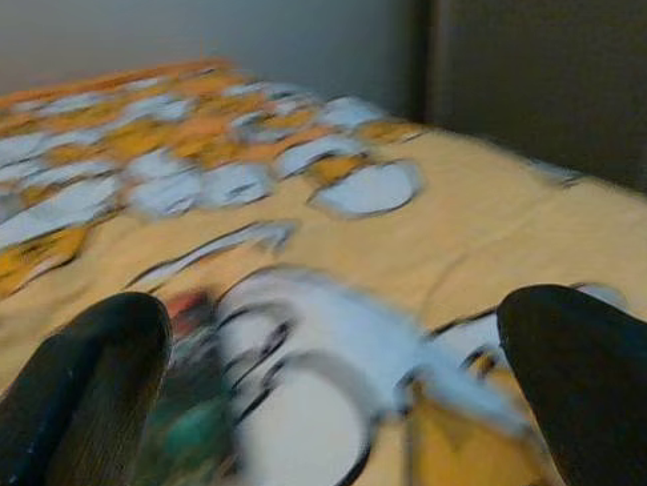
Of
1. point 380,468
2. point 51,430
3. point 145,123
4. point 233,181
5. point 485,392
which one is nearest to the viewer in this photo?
point 51,430

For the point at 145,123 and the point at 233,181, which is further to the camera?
the point at 145,123

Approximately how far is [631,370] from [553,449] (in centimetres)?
2.5

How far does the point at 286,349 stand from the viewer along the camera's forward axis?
33.3 centimetres

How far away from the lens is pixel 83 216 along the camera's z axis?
0.624m

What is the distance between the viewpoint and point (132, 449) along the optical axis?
0.085 meters

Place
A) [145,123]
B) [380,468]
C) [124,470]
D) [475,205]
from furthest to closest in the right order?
1. [145,123]
2. [475,205]
3. [380,468]
4. [124,470]

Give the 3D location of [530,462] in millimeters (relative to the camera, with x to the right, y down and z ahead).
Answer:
(106, 113, 279)

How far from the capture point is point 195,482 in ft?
0.887

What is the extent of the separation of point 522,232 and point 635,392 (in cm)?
46.9

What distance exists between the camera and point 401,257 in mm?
490

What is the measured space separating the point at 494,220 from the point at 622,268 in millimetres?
119

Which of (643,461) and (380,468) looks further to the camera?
(380,468)

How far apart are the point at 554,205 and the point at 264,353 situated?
36.7 centimetres

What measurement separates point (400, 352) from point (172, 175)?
1.608 feet

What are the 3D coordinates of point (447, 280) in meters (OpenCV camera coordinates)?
(0.103, 0.032, 0.456)

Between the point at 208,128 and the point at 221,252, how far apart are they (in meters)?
0.432

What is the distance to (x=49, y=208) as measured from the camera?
652 millimetres

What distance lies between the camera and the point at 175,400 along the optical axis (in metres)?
0.320

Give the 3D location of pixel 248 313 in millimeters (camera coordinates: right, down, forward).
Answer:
(-52, 49, 372)

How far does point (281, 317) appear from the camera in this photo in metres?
0.358

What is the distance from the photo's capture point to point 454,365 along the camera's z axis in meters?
0.325

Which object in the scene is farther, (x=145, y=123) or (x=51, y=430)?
(x=145, y=123)
